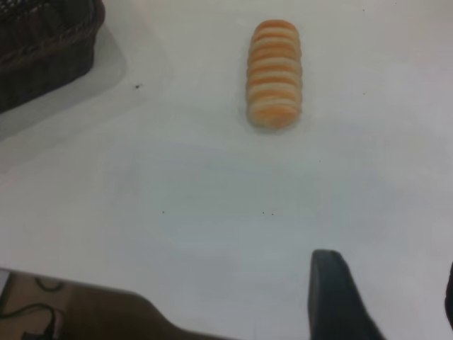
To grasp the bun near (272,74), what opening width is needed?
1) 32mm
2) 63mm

2

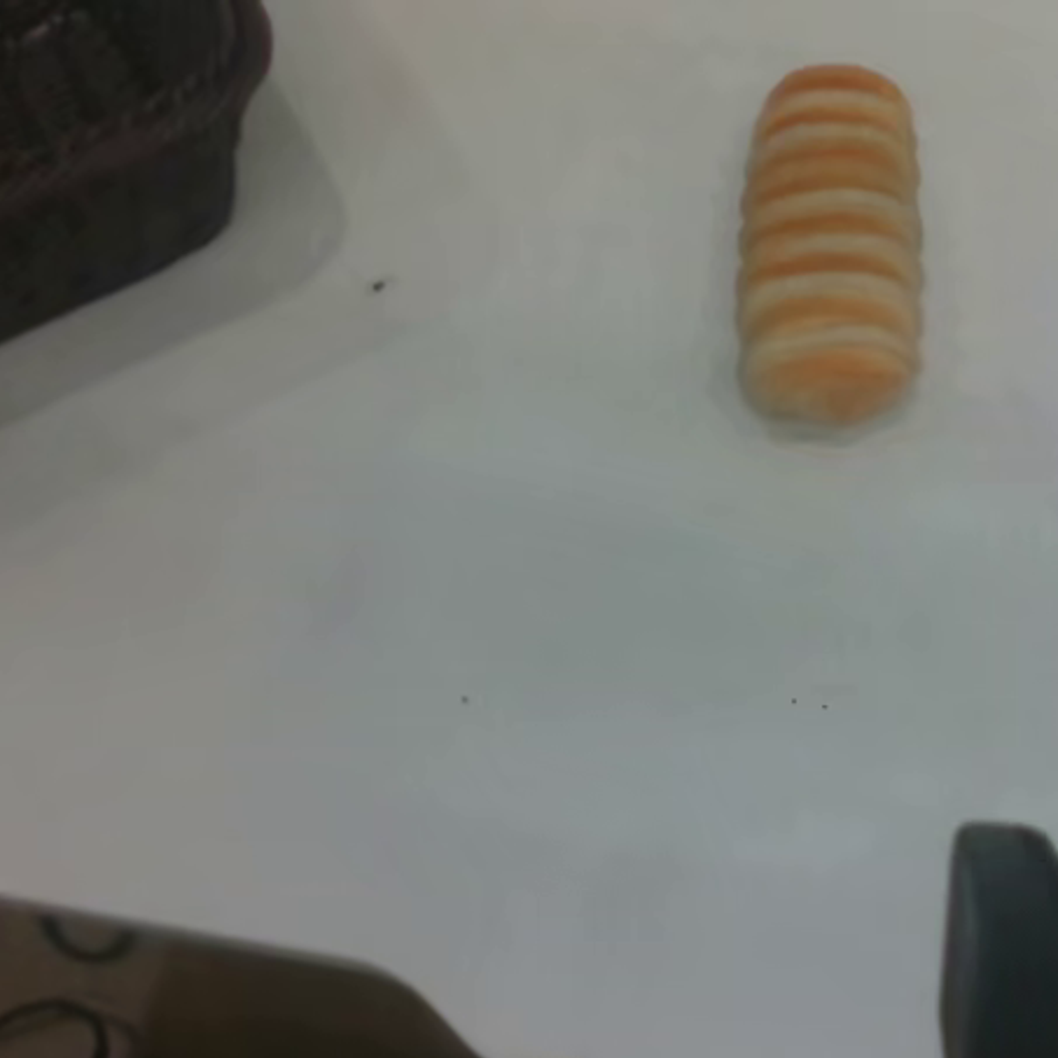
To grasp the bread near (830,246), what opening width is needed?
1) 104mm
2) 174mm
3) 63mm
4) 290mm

3

